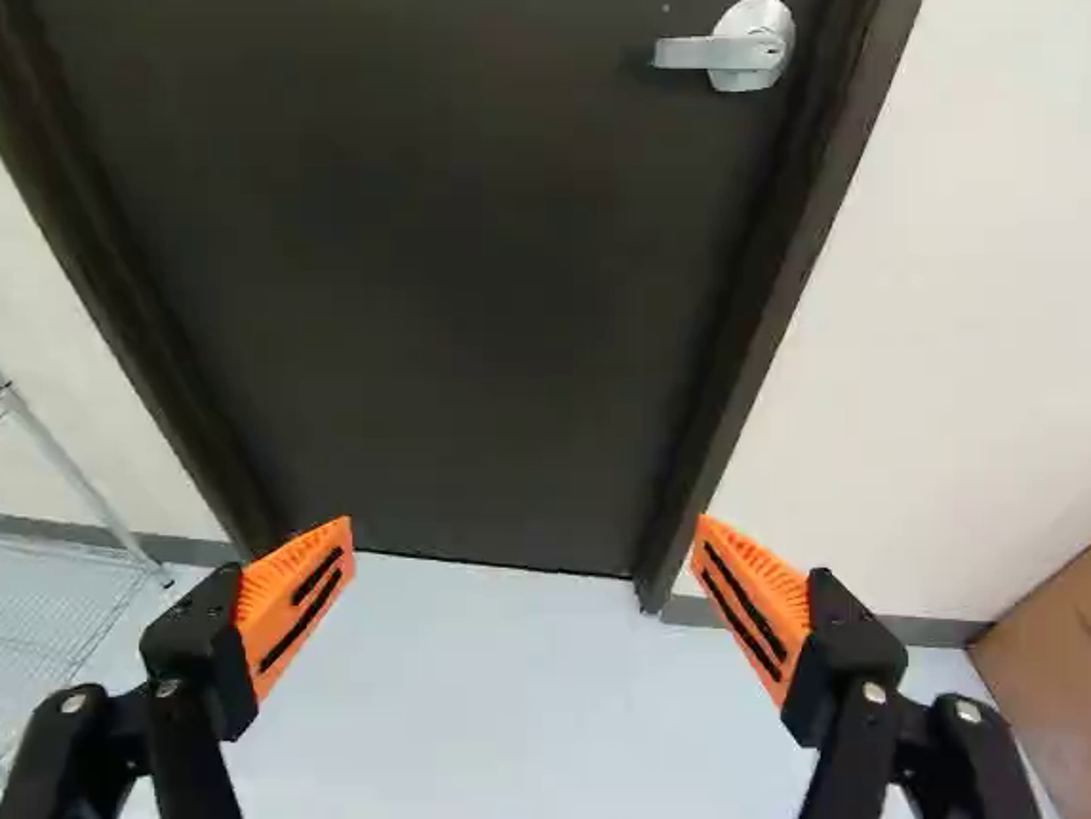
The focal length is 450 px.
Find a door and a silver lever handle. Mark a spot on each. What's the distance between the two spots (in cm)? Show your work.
Door: at (421, 275), depth ~ 67.2 cm
Silver lever handle: at (728, 48), depth ~ 45.7 cm
Gap across the image ~ 39.2 cm
Depth gap = 67.2 - 45.7 = 21.5 cm
Straight-line distance = sqrt(gap across the image**2 + depth gap**2) = sqrt(39.2**2 + 21.5**2) = 44.7 cm
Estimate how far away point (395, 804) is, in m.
0.768
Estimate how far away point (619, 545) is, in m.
1.007
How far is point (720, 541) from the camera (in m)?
0.160
